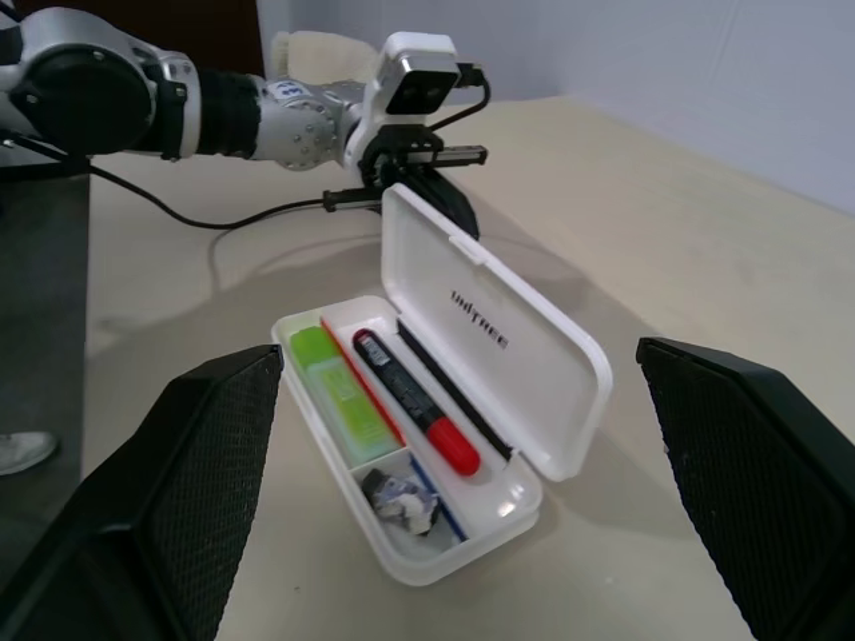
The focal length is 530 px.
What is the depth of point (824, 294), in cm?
45.3
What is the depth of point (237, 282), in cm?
40.5
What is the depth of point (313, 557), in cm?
23.9
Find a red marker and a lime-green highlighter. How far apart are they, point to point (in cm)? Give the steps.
Red marker: at (444, 434), depth ≈ 28.0 cm
Lime-green highlighter: at (361, 428), depth ≈ 28.1 cm
Gap in the image plane ≈ 4.4 cm
Depth gap = 28.1 − 28.0 = 0.1 cm
Total distance = √(gap in the image plane² + depth gap²) = √(4.4² + 0.1²) = 4.4 cm
